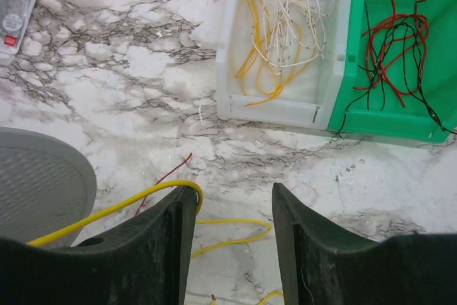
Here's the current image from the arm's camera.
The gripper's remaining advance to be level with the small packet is 298 millimeters.
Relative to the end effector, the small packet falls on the left.
